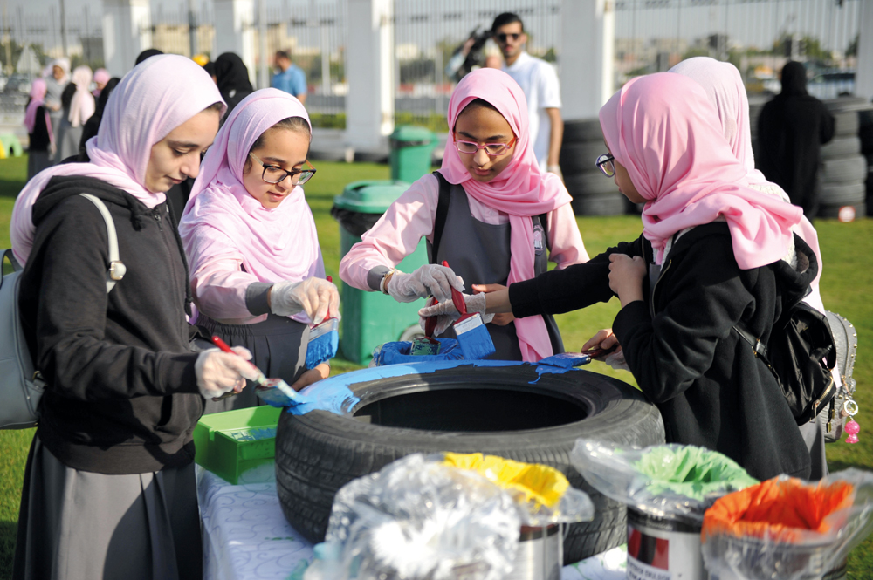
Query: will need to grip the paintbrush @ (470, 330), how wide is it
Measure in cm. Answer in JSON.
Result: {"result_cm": 6.3}
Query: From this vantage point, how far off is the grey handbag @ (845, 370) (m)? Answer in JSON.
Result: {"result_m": 2.439}
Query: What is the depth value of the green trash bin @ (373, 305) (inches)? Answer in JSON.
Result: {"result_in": 187.1}
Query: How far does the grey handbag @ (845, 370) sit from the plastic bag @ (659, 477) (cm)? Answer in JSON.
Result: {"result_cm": 76.8}
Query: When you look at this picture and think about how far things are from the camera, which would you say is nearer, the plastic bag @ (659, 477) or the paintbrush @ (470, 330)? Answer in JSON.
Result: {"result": "plastic bag"}
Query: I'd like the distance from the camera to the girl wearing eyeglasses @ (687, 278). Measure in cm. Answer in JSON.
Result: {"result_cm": 205.4}
